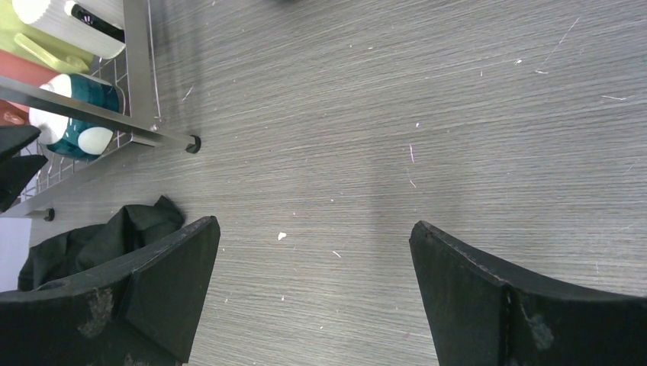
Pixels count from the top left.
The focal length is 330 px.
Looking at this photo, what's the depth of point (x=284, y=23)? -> It's roughly 36.6 centimeters from the lens.
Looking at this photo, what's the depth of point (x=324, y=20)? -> It's roughly 34.0 centimeters from the lens.
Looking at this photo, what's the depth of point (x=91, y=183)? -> It's roughly 53.0 centimeters from the lens.
